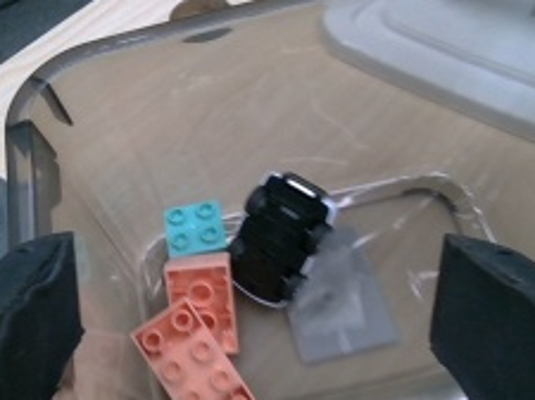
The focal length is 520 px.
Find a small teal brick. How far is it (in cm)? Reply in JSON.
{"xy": [198, 229], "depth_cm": 27.9}
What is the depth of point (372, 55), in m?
0.348
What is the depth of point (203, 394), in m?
0.238
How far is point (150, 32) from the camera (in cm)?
21.0
